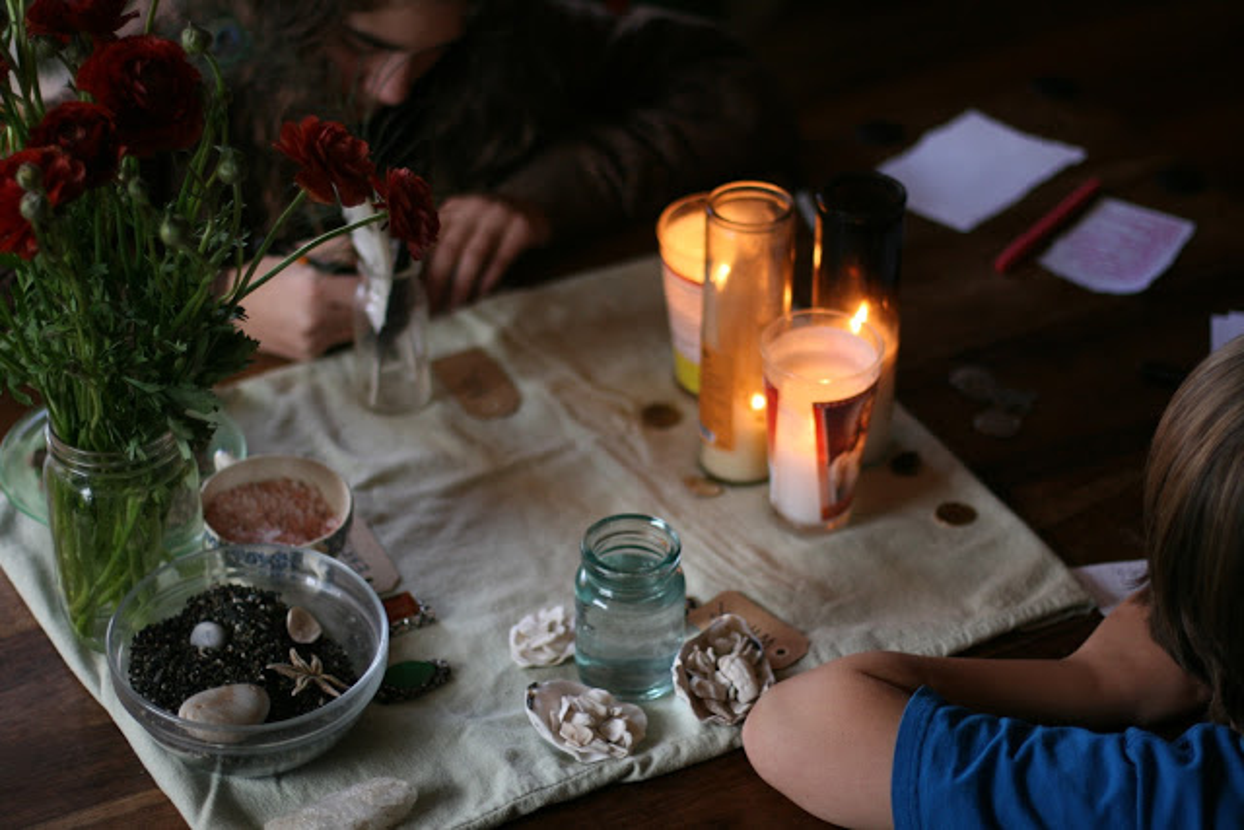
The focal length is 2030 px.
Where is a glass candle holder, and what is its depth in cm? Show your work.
Pixel: (739, 321)
Endpoints: (727, 481), (755, 181)
Apparent span = √((755 − 727)² + (481 − 181)²) = 301 px
Actual span ≈ 18.8 cm
Distance = focal length × actual span / apparent span = 2030 × 18.8 / 301 = 126.8 cm
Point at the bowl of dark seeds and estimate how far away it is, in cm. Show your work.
Pixel: (247, 656)
Endpoints: (109, 669), (387, 642)
Apparent span = √((387 − 109)² + (669 − 642)²) = 279 px
Actual span ≈ 15.4 cm
Distance = focal length × actual span / apparent span = 2030 × 15.4 / 279 = 112.1 cm
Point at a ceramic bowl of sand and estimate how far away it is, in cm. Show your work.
Pixel: (278, 504)
Endpoints: (203, 500), (352, 508)
Apparent span = √((352 − 203)² + (508 − 500)²) = 149 px
Actual span ≈ 9.1 cm
Distance = focal length × actual span / apparent span = 2030 × 9.1 / 149 = 124.0 cm
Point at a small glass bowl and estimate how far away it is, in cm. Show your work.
Pixel: (292, 587)
Endpoints: (111, 681), (387, 626)
Apparent span = √((387 − 111)² + (681 − 626)²) = 281 px
Actual span ≈ 16.1 cm
Distance = focal length × actual span / apparent span = 2030 × 16.1 / 281 = 116.3 cm
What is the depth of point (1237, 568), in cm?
103.8
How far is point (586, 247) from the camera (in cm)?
156.6
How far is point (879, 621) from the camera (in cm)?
121.5
